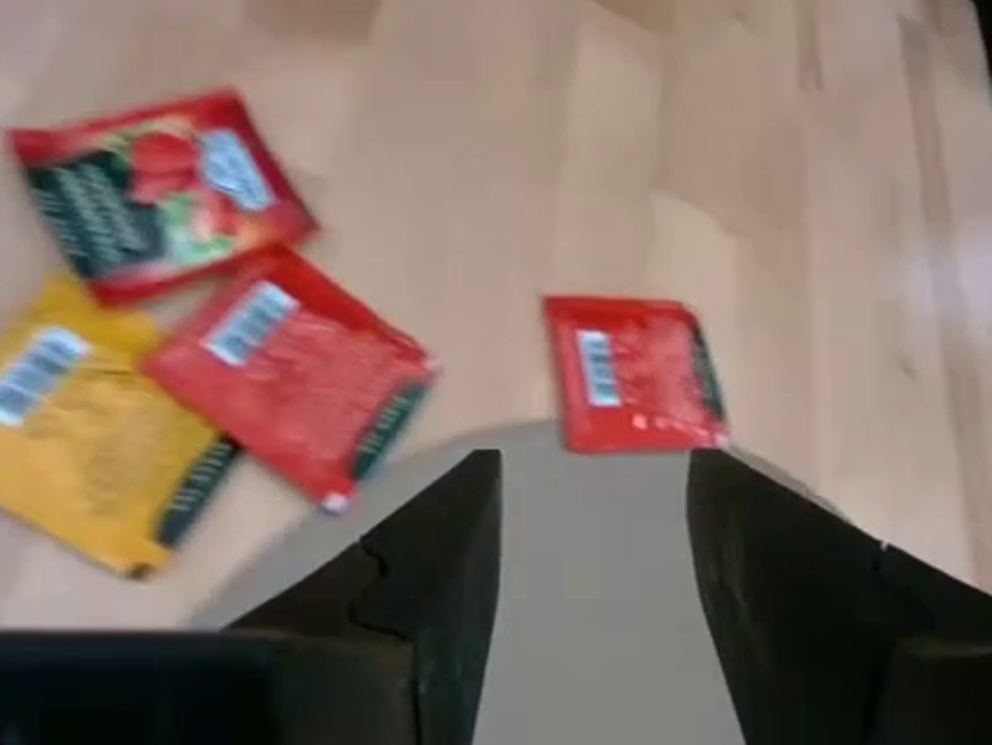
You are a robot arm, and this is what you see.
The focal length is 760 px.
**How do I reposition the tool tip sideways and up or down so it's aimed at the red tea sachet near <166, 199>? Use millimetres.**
130mm left, 20mm up

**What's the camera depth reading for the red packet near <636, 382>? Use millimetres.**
Approx. 302mm

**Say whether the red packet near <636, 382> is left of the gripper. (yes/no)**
No

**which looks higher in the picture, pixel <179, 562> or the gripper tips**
The gripper tips

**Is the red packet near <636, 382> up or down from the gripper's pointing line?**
Down

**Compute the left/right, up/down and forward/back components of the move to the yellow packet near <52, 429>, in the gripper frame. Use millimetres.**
142mm left, 34mm down, 89mm forward

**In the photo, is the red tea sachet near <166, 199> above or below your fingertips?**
Above

